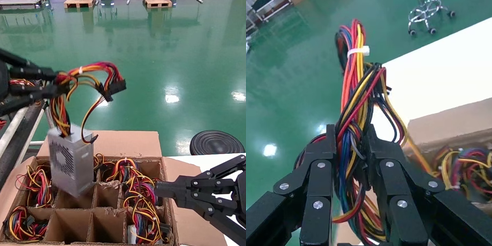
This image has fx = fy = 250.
How far apart are the surface at (x=300, y=36) and the surface at (x=304, y=59) in real space, point to point? Use feet. Round it.
~3 feet.
How far apart are the surface at (x=307, y=108) and the surface at (x=397, y=184) in real space, point to point? Use feet. Round it.
~9 feet.
How far apart are the surface at (x=466, y=76) and the surface at (x=286, y=141) in real space, point to point? Use feet. Round it.
~7 feet.
How much more depth does the surface at (x=300, y=36) have than the surface at (x=307, y=108)? Use feet. Round it.
~5 feet.
Report the depth value at the surface at (x=304, y=59). Use feet. Round it.
~12 feet.
